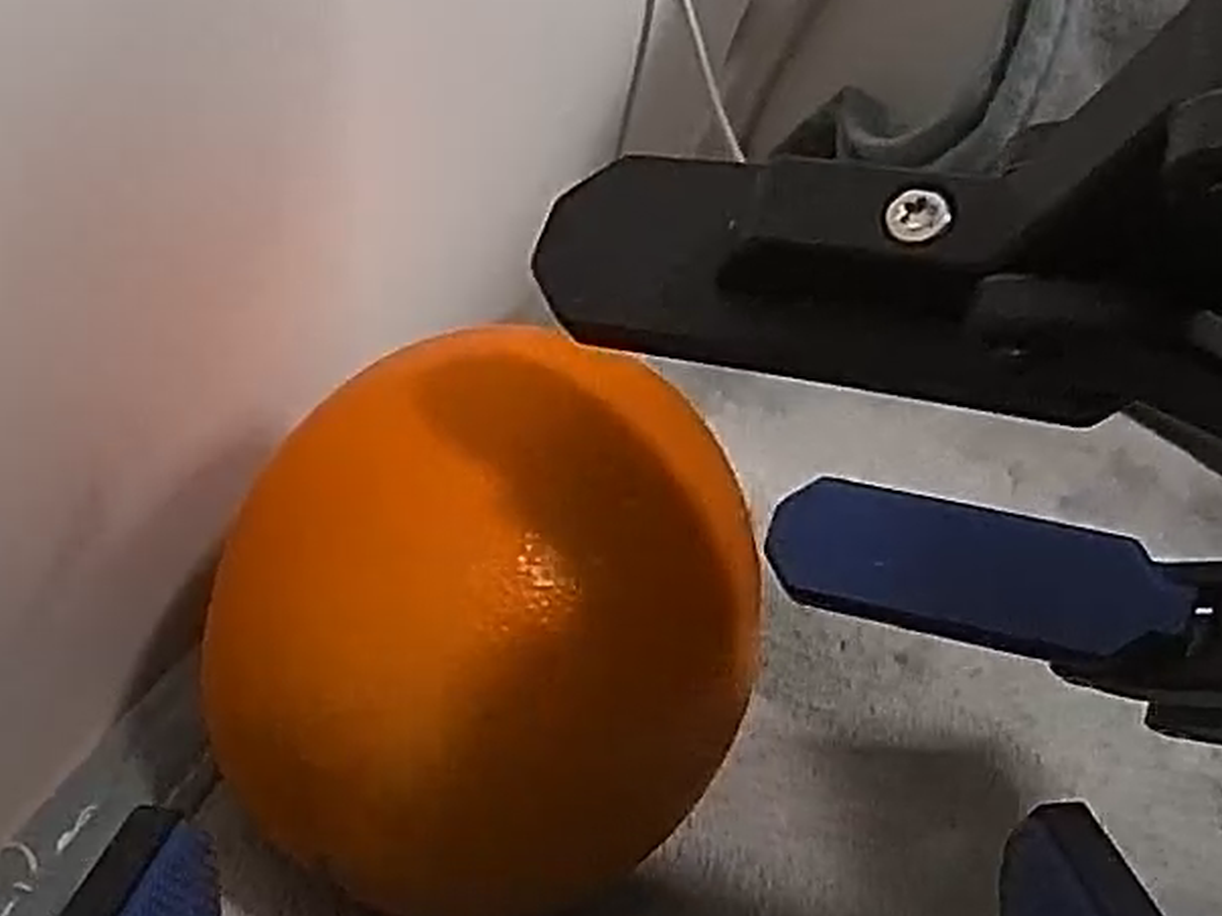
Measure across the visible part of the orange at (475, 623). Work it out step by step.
Actual span ~ 6.0 cm
Edges: (225, 544), (745, 709)
Apparent span = sqrt((745 - 225)**2 + (709 - 544)**2) = 546 px
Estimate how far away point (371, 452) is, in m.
0.13
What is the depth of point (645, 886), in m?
0.16
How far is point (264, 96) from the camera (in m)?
0.12
